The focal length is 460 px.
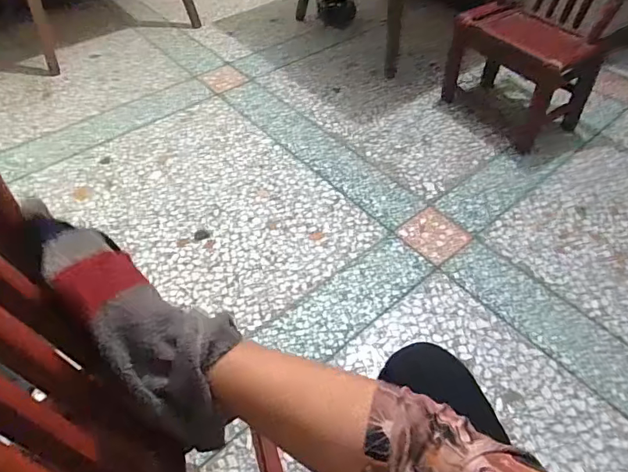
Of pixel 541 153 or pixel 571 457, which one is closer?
pixel 571 457

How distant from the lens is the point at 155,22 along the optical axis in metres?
1.993

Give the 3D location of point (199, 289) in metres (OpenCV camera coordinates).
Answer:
(-0.268, 0.122, 1.091)

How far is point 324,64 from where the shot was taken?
170.5 centimetres

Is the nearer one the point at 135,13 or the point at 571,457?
the point at 571,457

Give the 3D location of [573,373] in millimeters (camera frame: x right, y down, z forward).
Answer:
(532, 277, 978)

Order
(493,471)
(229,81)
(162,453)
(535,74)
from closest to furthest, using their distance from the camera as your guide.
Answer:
(493,471) → (162,453) → (535,74) → (229,81)

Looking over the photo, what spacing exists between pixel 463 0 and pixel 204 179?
972 millimetres

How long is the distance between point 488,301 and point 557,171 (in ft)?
1.661

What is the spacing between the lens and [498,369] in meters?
0.980

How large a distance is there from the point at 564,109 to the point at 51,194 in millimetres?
1518

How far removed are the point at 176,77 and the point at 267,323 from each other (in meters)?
1.090

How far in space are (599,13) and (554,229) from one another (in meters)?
0.587

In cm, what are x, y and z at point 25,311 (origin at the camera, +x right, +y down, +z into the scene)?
(-22.4, 5.7, 36.2)

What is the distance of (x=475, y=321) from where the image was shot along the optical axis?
1.048 metres

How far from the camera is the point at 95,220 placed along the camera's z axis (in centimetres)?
122.2

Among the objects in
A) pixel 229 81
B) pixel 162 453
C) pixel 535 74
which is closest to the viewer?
pixel 162 453

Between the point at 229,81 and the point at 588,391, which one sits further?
the point at 229,81

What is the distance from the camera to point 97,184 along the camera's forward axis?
130.2 centimetres

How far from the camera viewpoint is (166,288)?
1091 mm

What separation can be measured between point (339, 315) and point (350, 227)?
0.258m

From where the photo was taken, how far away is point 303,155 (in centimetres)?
138.7

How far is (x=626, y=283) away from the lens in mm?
1112
